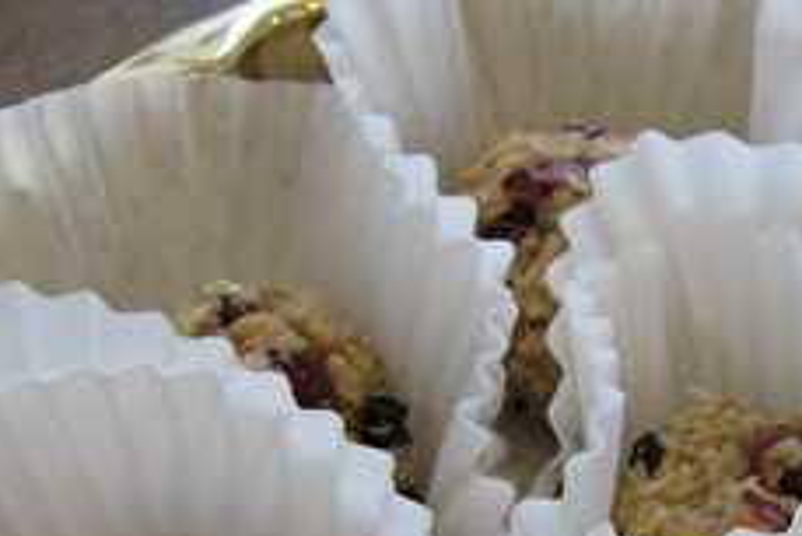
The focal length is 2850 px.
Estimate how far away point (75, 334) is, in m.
0.284
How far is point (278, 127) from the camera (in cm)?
33.4
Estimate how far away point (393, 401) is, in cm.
31.4
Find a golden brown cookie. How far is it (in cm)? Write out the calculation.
Pixel: (537, 236)
Opposite edges: (520, 411), (544, 131)
Span in pixels = √((544 − 520)² + (411 − 131)²) = 281 px
Physical span ≈ 3.2 cm
Distance = focal length × physical span / span in pixels = 2850 × 3.2 / 281 = 32.5 cm
